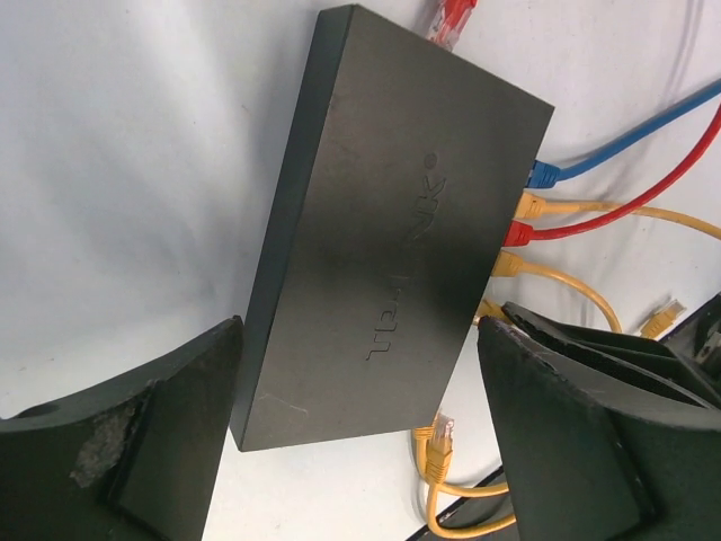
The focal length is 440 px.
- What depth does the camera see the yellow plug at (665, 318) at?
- 0.353 meters
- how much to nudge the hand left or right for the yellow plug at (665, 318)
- 0.246 meters right
